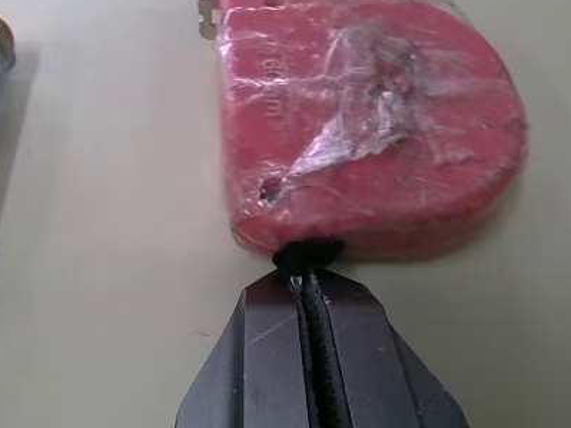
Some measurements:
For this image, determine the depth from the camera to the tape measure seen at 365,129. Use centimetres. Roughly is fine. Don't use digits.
ten centimetres
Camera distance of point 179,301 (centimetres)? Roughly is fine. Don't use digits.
nine centimetres
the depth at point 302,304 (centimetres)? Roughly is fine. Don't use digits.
nine centimetres
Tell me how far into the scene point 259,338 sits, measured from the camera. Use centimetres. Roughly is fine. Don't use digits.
seven centimetres
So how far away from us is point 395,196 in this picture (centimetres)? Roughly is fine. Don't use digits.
nine centimetres
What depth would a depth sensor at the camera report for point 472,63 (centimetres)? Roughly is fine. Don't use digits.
eleven centimetres
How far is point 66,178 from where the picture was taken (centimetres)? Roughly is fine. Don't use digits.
eleven centimetres
